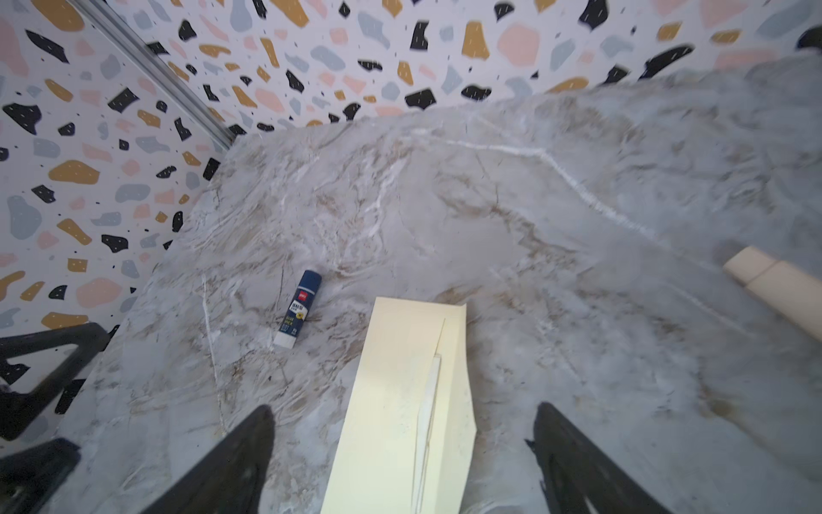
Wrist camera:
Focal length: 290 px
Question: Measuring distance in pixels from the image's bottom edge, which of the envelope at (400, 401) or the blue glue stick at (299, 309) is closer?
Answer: the envelope

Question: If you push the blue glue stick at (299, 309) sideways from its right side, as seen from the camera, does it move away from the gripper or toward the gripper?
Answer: away from the gripper

